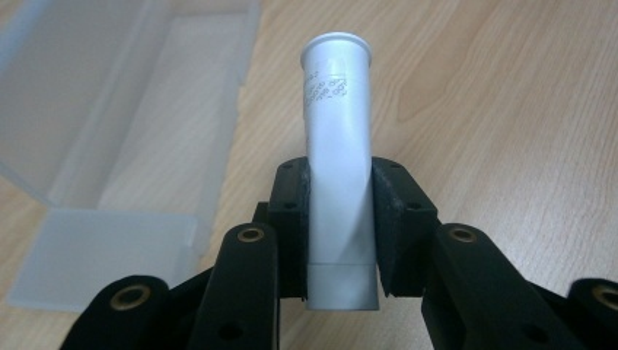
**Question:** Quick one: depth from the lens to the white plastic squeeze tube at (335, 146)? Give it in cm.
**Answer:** Roughly 10.0cm from the viewpoint.

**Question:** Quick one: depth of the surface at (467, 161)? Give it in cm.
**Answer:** Roughly 16.2cm from the viewpoint.

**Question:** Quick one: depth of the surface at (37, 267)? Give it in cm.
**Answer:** Roughly 14.2cm from the viewpoint.

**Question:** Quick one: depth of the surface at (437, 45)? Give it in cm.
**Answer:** Roughly 20.0cm from the viewpoint.

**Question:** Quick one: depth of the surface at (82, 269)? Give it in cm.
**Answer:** Roughly 14.3cm from the viewpoint.

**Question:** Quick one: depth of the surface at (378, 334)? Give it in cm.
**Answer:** Roughly 13.1cm from the viewpoint.

